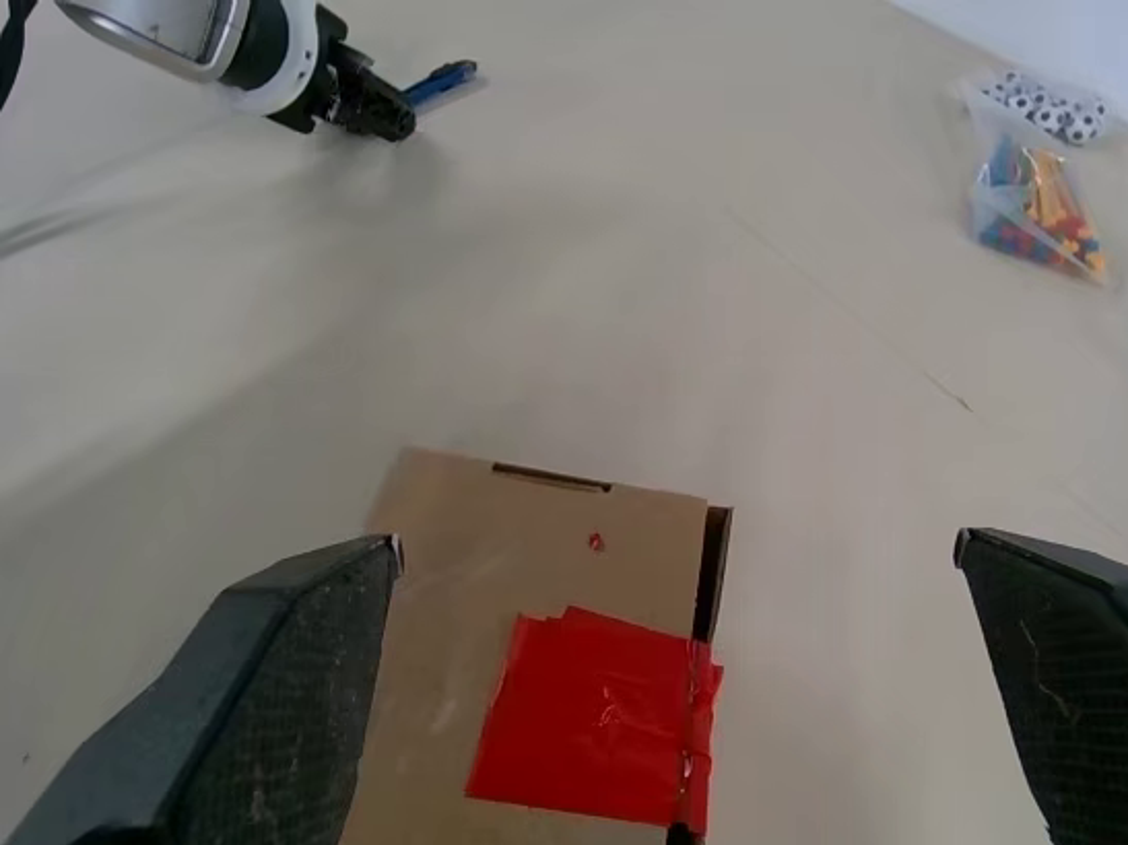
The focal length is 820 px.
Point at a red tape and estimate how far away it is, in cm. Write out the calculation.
Location: (596, 718)
Endpoints: (492, 697), (710, 732)
Span in pixels = √((710 - 492)² + (732 - 697)²) = 221 px
Physical span ≈ 5.0 cm
Depth = focal length · physical span / span in pixels = 820 · 5.0 / 221 = 18.6 cm
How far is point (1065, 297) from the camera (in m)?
0.441
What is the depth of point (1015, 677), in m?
0.090
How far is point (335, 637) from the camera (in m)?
0.083
